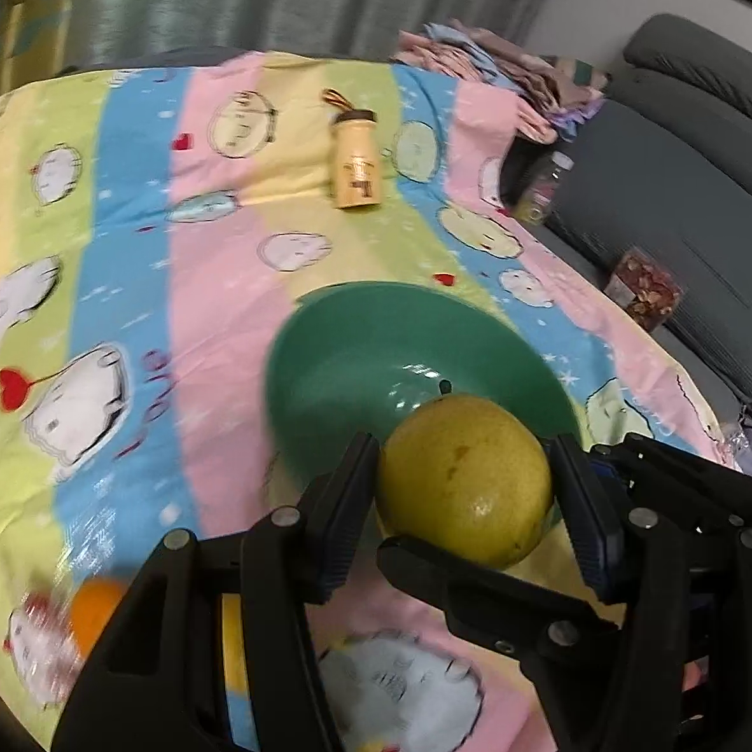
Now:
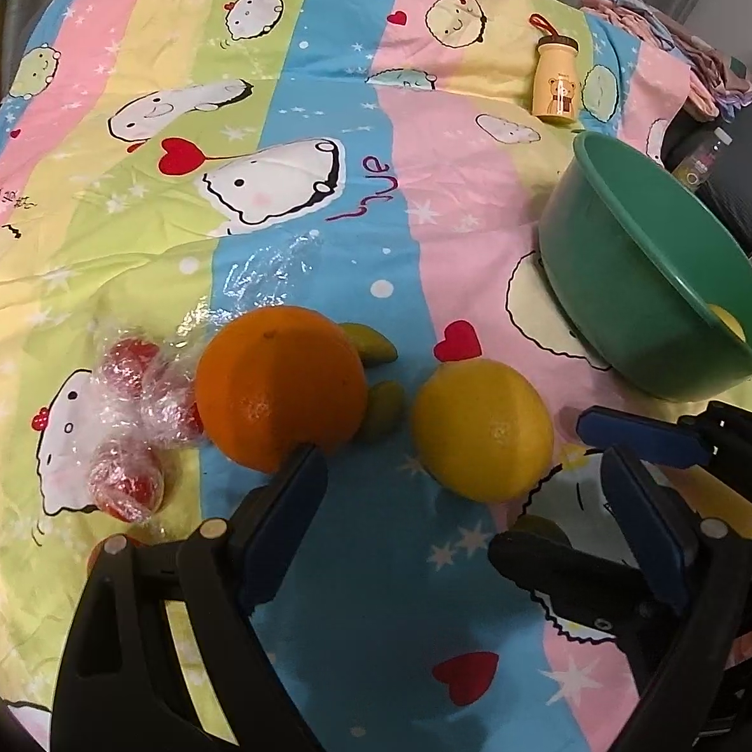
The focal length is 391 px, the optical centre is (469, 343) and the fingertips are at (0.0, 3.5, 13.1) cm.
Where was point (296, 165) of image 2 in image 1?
[86, 394]
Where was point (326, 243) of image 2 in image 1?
[118, 486]
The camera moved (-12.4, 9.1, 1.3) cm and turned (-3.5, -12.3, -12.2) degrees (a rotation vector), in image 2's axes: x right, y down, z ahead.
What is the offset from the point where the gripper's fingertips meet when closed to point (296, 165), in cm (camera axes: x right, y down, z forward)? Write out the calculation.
In image 1: (86, 394)
Lens distortion: too large to triangulate
Depth by eye ≈ 23.8 cm
Right of the camera ≈ -12.4 cm
Down from the camera ≈ -12.7 cm
Offset = (right, down, depth) − fingertips = (-12.4, -12.7, 23.8) − (0.0, 3.5, 13.1) = (-12.4, -16.2, 10.7) cm
Between the fingers? no
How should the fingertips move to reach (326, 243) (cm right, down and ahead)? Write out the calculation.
In image 1: (118, 486)
Lens distortion: too large to triangulate
Depth by eye ≈ 20.3 cm
Right of the camera ≈ -8.0 cm
Down from the camera ≈ -5.6 cm
Offset = (right, down, depth) − fingertips = (-8.0, -5.6, 20.3) − (0.0, 3.5, 13.1) = (-8.0, -9.1, 7.2) cm
Between the fingers? no
